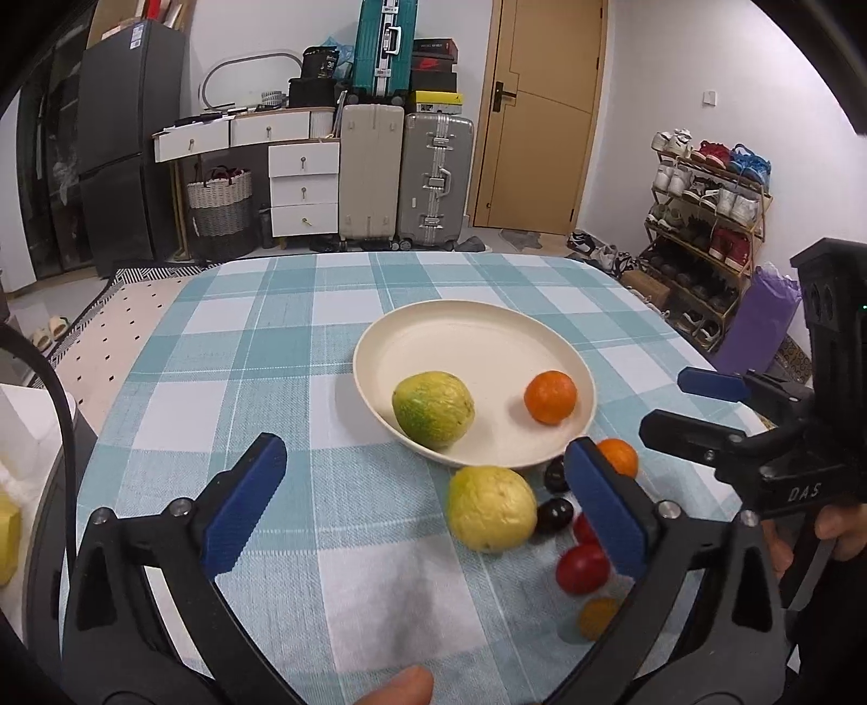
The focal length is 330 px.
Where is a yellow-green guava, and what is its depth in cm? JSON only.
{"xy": [432, 410], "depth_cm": 22.6}
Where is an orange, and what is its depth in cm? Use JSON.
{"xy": [550, 397], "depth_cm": 26.6}
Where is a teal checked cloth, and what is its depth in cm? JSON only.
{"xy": [260, 347], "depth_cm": 33.4}
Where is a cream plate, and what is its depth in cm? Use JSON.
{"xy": [477, 342], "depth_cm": 36.9}
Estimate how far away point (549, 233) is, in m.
2.95
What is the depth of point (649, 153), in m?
1.84
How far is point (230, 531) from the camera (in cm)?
6.3
